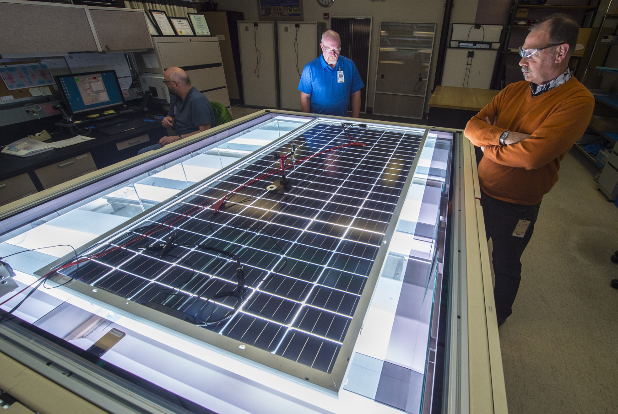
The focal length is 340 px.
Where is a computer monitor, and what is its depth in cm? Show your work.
Pixel: (89, 91)
Endpoints: (60, 91), (120, 90)
Span in pixels = √((120 - 60)² + (91 - 90)²) = 60 px
True span ≈ 52.6 cm
Depth = focal length × true span / span in pixels = 340 × 52.6 / 60 = 298.1 cm
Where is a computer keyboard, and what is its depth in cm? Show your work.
Pixel: (124, 126)
Endpoints: (98, 130), (149, 122)
Span in pixels = √((149 - 98)² + (130 - 122)²) = 52 px
True span ≈ 44.9 cm
Depth = focal length × true span / span in pixels = 340 × 44.9 / 52 = 293.6 cm
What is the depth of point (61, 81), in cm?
277.7
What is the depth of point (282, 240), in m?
1.14
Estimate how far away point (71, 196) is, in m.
1.32
